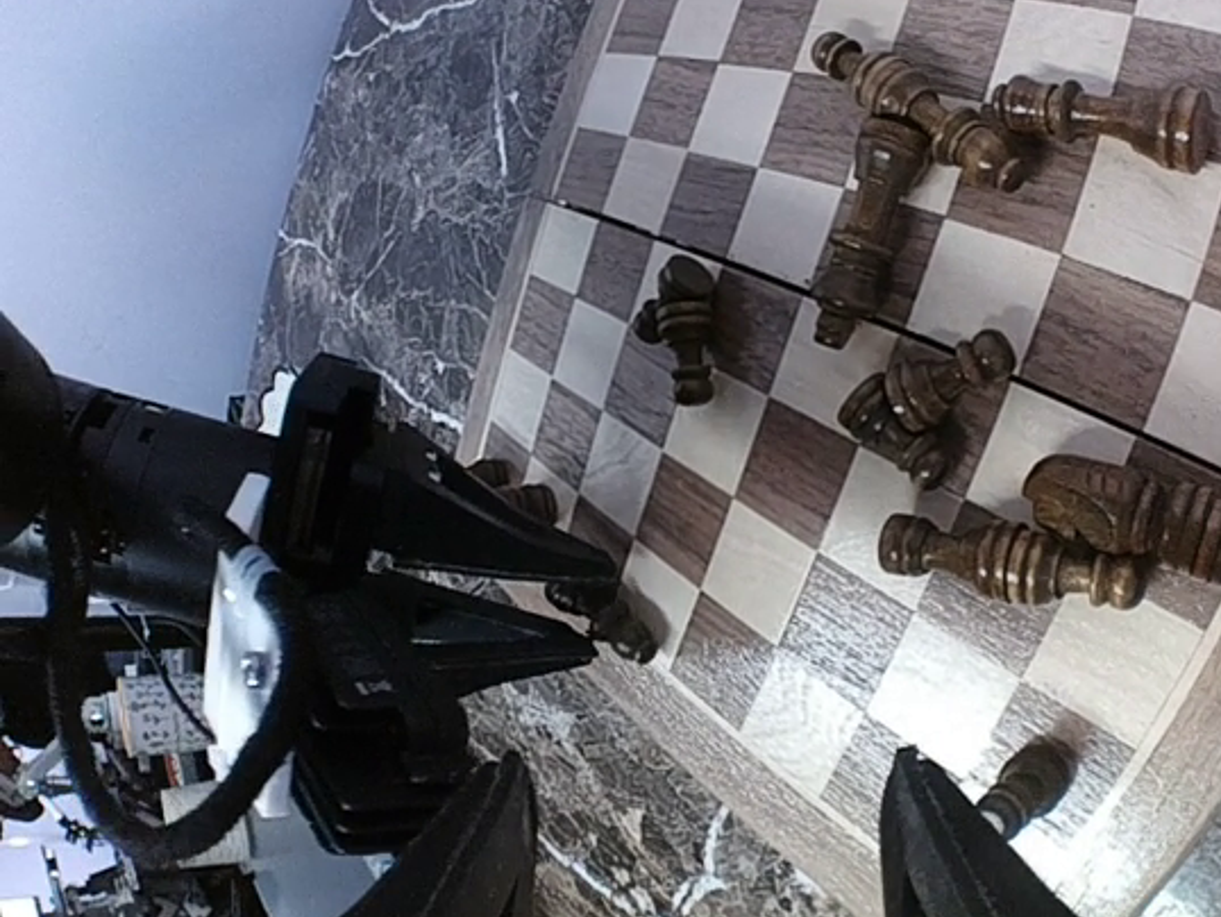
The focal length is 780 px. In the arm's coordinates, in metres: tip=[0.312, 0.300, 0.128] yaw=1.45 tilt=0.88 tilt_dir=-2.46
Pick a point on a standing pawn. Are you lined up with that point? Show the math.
Standing pawn: pixel (1026, 779)
Going straight down, the gripper lands at: (974, 668)
Gap right in the image ≈ 0.019 m
Gap up in the image ≈ -0.021 m
Image right, in the arm's axes = (cos(yaw), sin(yaw)) = (cos(1.45), sin(1.45)) = (0.121, 0.993)
Image up, in the arm's axes = (-sin(yaw), cos(yaw)) = (-0.993, 0.121)
Move = gap right * image right + gap up * image up = 0.019 * (0.121, 0.993) + (-0.021) * (-0.993, 0.121) = (0.023, 0.016) m
Target = tip + move = (0.312, 0.300) + (0.023, 0.016) = (0.335, 0.316) m
Distance to move = sqrt(0.023^2 + 0.016^2) = 0.028 m
Lined up (within 0.02 m)? 0.028 >= 0.02, so no
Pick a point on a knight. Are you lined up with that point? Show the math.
Knight: pixel (1135, 514)
Going straight down, the gripper lands at: (974, 668)
Gap right in the image ≈ 0.040 m
Gap up in the image ≈ 0.035 m
Image right, in the arm's axes = (cos(yaw), sin(yaw)) = (cos(1.45), sin(1.45)) = (0.121, 0.993)
Image up, in the arm's axes = (-sin(yaw), cos(yaw)) = (-0.993, 0.121)
Move = gap right * image right + gap up * image up = 0.040 * (0.121, 0.993) + 0.035 * (-0.993, 0.121) = (-0.030, 0.044) m
Target = tip + move = (0.312, 0.300) + (-0.030, 0.044) = (0.282, 0.344) m
Distance to move = sqrt((-0.030)^2 + 0.044^2) = 0.053 m
Lined up (within 0.02 m)? 0.053 >= 0.02, so no
